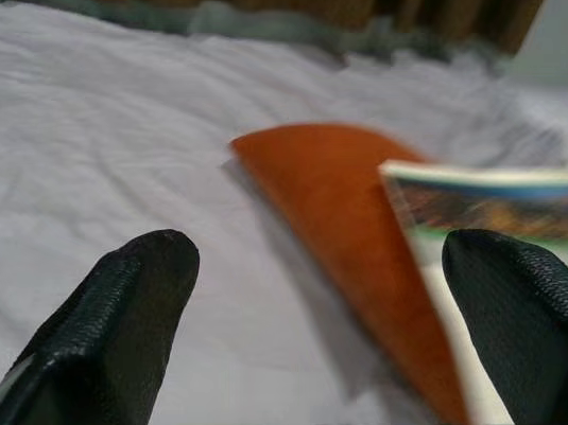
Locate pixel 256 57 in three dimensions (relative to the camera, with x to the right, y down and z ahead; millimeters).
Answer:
(-58, -325, 904)

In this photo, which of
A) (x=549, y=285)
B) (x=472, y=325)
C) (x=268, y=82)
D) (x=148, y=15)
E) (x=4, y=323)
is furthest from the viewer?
(x=148, y=15)

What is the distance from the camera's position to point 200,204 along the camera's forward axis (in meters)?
0.52

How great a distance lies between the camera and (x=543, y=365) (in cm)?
6.7

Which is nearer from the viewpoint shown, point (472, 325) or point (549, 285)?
point (549, 285)

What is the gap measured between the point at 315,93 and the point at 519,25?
18.82 inches

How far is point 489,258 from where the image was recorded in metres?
0.08

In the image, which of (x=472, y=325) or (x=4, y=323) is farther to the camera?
(x=4, y=323)

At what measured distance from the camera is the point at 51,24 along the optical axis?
0.85m

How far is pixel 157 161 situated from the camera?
0.58 metres

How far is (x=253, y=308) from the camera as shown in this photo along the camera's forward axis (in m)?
0.41

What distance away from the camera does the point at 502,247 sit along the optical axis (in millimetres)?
81

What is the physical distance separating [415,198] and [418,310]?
99mm

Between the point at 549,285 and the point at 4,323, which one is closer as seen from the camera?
the point at 549,285

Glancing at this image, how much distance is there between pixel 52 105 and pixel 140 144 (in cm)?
16.3

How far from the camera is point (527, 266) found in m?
0.07

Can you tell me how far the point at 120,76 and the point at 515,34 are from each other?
81.5 centimetres

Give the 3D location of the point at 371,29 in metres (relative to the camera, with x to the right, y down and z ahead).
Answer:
(0.199, -0.420, 0.979)

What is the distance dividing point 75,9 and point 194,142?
53.0 cm

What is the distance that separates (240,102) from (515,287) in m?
0.72

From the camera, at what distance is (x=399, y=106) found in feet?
2.74

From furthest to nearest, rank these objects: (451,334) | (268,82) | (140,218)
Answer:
(268,82)
(140,218)
(451,334)

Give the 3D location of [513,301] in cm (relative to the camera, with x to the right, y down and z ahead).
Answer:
(4.0, 1.6, 7.4)
